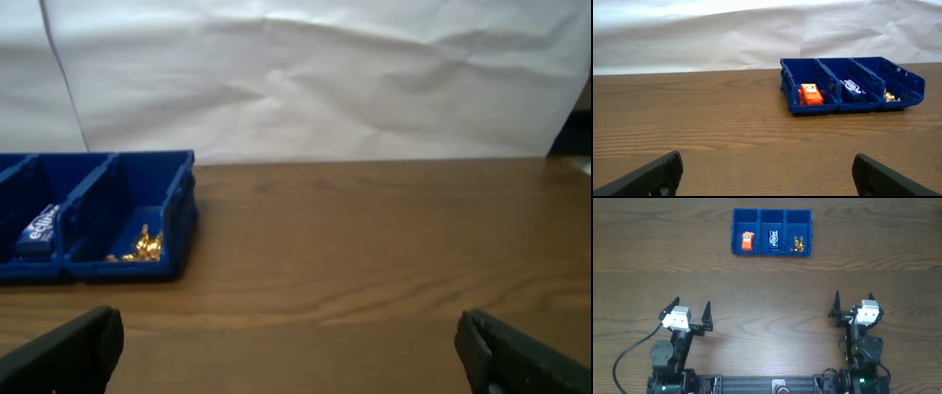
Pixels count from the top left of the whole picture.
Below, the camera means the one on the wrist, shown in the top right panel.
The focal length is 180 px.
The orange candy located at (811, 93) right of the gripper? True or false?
True

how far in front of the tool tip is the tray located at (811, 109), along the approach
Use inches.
Roughly 10.3 in

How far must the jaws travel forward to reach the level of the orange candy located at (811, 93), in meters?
Roughly 0.294 m

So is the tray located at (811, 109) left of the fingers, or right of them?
Right

